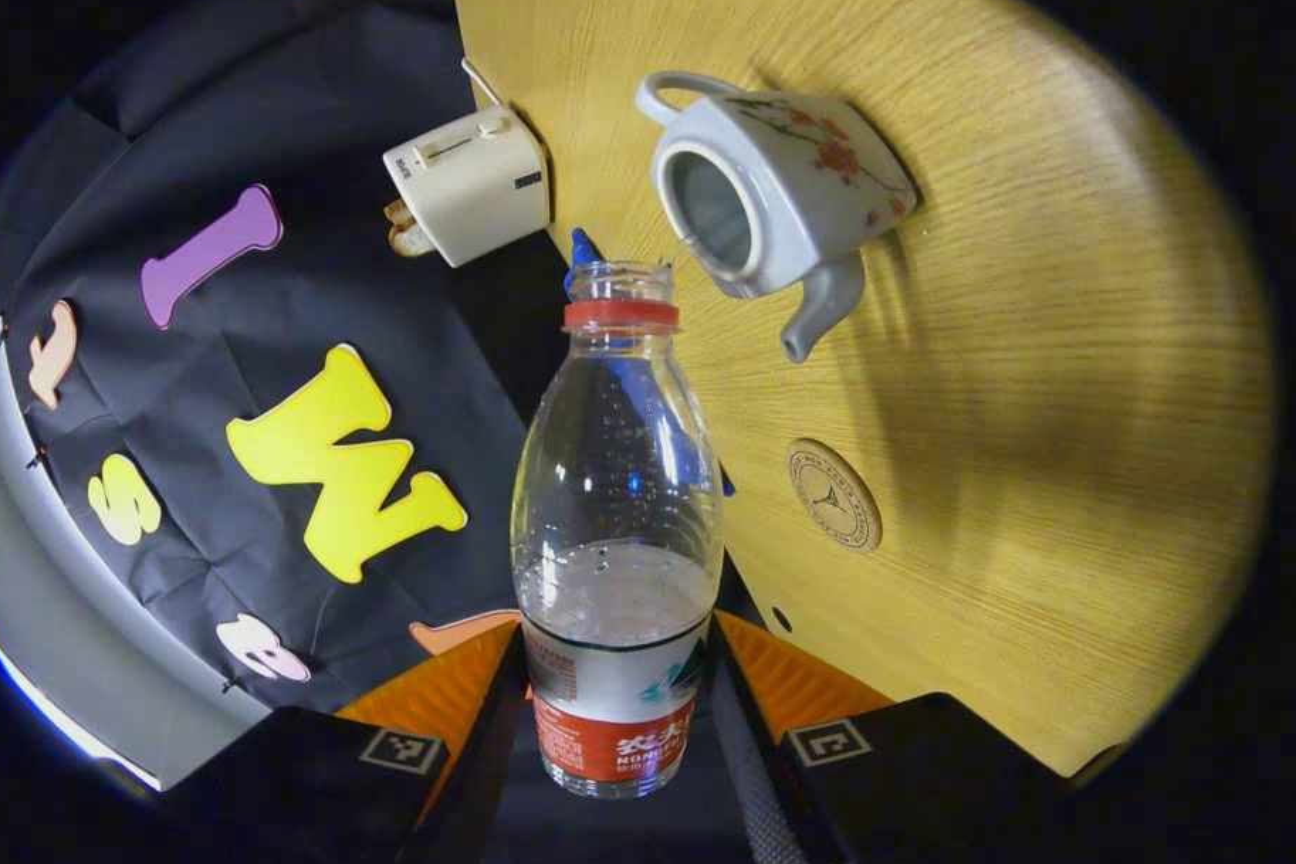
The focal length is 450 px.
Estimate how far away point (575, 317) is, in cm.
10.6
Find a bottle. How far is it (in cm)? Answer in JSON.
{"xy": [618, 481], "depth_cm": 9.9}
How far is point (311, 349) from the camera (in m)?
0.552
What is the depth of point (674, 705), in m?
0.106
